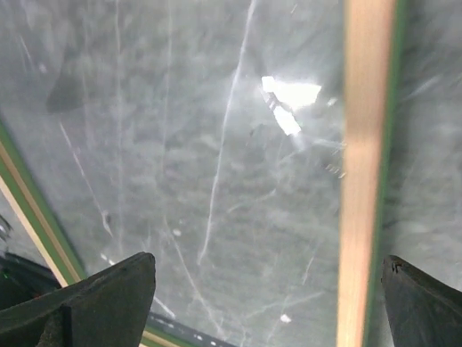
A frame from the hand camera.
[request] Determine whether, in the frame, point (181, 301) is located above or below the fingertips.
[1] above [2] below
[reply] 2
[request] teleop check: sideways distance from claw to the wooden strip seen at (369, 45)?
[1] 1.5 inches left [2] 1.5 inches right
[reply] 2
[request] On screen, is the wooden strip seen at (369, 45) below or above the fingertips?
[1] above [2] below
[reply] 1
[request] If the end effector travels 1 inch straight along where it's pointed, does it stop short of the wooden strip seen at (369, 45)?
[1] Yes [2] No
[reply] 1
